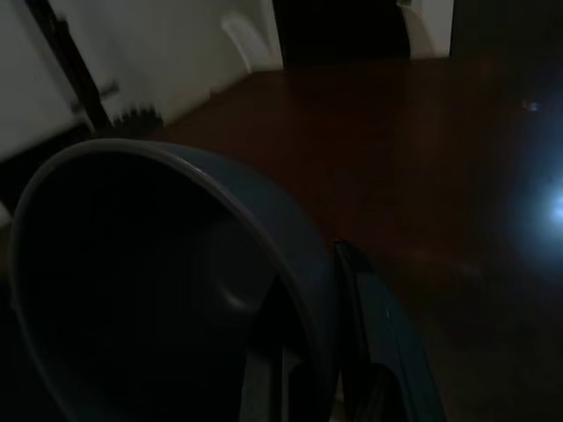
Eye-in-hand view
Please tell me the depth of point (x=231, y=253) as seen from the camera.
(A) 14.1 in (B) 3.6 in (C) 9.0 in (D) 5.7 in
D
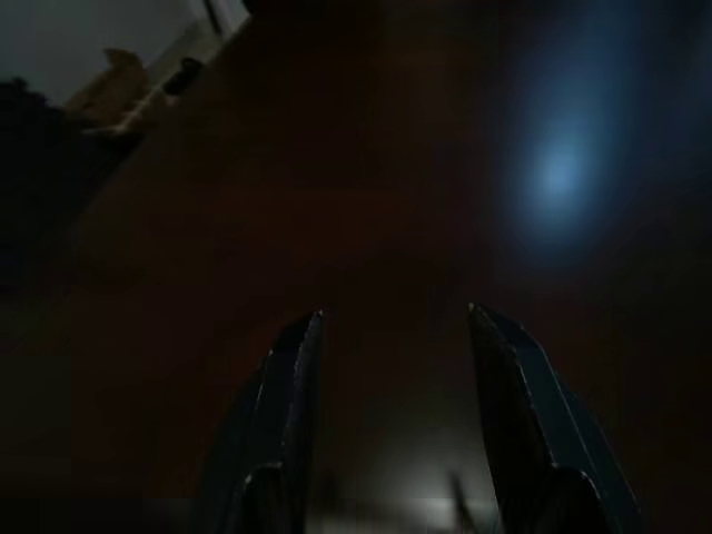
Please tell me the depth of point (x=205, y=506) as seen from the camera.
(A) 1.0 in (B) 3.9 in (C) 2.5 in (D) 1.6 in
C
